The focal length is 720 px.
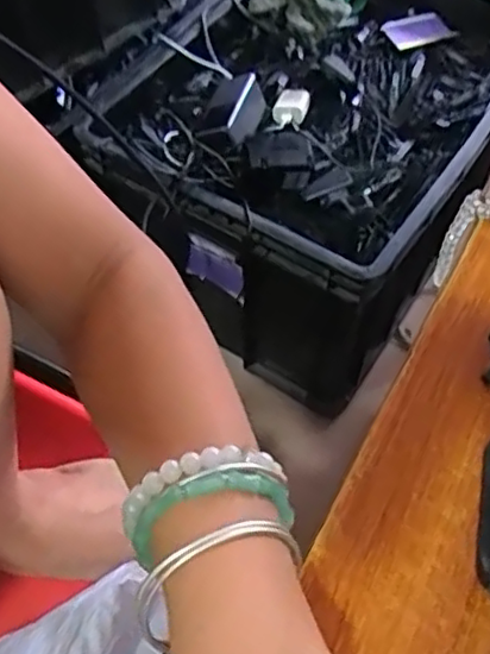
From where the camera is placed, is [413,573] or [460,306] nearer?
[413,573]

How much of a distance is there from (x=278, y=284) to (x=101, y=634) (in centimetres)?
65.9

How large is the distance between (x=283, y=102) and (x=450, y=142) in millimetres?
228

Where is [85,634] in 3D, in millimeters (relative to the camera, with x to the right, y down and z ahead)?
(-82, 159, 378)

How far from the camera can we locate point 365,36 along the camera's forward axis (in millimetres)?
1073

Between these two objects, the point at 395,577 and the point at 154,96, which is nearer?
the point at 395,577

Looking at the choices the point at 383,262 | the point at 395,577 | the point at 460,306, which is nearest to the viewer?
the point at 395,577

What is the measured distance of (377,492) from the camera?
1.002 ft

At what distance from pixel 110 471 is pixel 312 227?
1.467 feet

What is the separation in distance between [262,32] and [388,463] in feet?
2.80

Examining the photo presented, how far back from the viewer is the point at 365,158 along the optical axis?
0.92m

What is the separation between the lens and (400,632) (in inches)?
10.66

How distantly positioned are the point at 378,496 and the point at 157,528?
0.10 metres

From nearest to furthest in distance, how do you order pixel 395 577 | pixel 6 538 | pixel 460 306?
pixel 395 577, pixel 460 306, pixel 6 538

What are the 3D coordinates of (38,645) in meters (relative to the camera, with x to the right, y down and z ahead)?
(-0.100, 0.155, 0.359)

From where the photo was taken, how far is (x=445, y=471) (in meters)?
0.31

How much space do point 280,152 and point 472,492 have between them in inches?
23.44

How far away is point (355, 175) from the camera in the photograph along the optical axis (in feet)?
2.92

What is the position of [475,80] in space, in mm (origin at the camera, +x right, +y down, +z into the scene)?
(327, -350, 1000)

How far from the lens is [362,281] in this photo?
752 millimetres

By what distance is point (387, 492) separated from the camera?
12.03 inches

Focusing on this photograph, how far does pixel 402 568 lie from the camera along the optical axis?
286 millimetres
